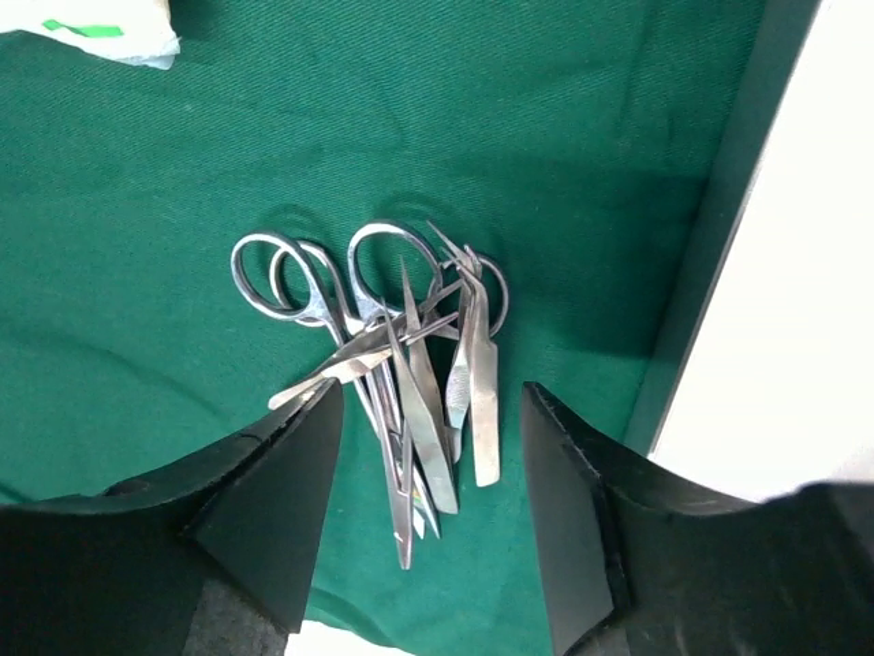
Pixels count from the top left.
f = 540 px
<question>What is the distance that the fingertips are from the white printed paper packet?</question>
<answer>4.3 inches.</answer>
